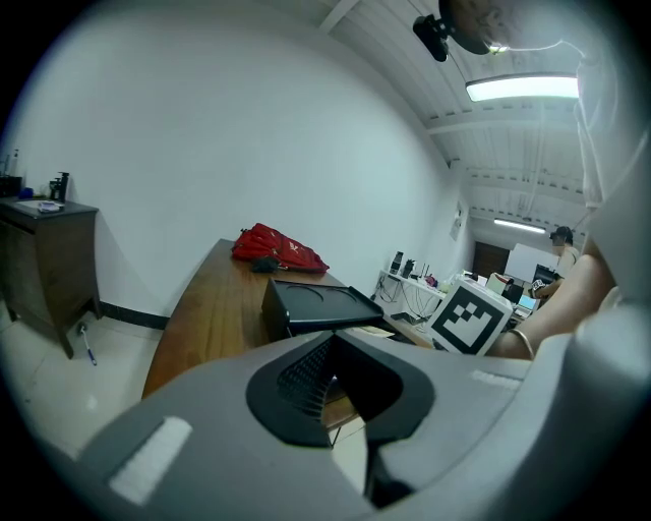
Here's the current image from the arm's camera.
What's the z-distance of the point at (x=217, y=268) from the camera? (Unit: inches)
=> 17.4
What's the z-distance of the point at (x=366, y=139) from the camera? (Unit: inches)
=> 43.4
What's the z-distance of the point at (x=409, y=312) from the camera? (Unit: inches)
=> 89.3
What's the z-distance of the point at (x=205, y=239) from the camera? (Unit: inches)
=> 30.4
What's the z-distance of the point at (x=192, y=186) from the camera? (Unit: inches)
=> 25.6
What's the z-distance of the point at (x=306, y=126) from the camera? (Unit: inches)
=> 33.5
